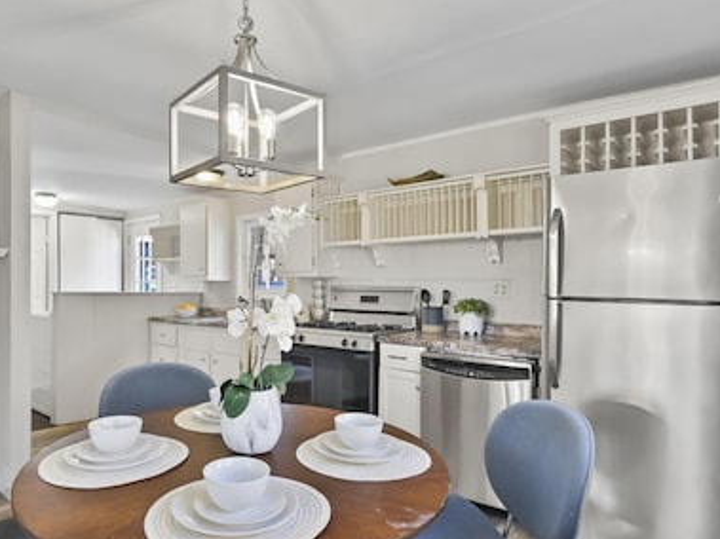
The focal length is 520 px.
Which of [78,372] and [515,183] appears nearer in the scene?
[515,183]

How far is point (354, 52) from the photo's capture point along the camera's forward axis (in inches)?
95.9

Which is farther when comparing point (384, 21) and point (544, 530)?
point (384, 21)

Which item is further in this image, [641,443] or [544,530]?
[641,443]

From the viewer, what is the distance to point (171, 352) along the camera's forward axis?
4.72m

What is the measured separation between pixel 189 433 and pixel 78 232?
6.19 meters

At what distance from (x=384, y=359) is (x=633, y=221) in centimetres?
152

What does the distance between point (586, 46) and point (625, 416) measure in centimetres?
163

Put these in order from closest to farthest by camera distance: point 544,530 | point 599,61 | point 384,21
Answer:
point 544,530
point 384,21
point 599,61

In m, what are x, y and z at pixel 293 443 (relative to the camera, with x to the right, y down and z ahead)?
(-0.21, 0.54, 1.55)

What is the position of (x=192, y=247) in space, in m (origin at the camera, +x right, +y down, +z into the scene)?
(-1.79, -0.22, 5.29)

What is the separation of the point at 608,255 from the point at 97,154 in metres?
3.79

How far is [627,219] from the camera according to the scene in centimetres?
238

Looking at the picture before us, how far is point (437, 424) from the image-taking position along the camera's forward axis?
9.61ft

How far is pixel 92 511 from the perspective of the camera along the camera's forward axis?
1.02 meters

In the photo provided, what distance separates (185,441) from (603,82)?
2.71 m

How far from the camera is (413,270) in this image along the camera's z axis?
3.89 m

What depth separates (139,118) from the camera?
3.26 meters

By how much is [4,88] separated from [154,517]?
2774mm

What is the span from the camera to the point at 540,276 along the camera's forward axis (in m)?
3.35

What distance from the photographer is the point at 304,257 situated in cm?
427

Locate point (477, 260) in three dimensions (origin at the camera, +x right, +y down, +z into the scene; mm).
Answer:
(762, -43, 3603)

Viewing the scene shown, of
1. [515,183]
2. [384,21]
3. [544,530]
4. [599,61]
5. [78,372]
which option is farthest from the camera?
[78,372]
